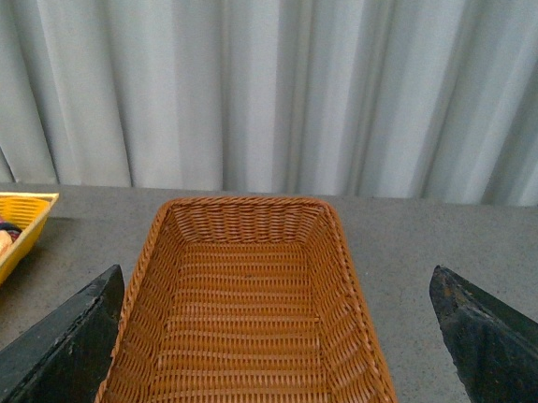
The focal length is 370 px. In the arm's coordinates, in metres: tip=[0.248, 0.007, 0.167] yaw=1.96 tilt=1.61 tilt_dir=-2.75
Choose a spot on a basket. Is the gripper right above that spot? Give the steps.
Basket: pixel (245, 317)
Spot straight below the gripper: below the picture
Gap right in the picture: about -0.007 m
Gap up in the picture: about 0.229 m
Picture right, in the arm's axes = (cos(yaw), sin(yaw)) = (cos(1.96), sin(1.96)) = (-0.379, 0.925)
Picture up, in the arm's axes = (-sin(yaw), cos(yaw)) = (-0.925, -0.379)
Move = gap right * picture right + gap up * picture up = -0.007 * (-0.379, 0.925) + 0.229 * (-0.925, -0.379) = (-0.209, -0.093) m
Goal = tip + move = (0.248, 0.007) + (-0.209, -0.093) = (0.039, -0.086) m
Length of the move = sqrt((-0.209)^2 + (-0.093)^2) = 0.229 m
Lined up (within 0.02 m)? 0.229 >= 0.02, so no
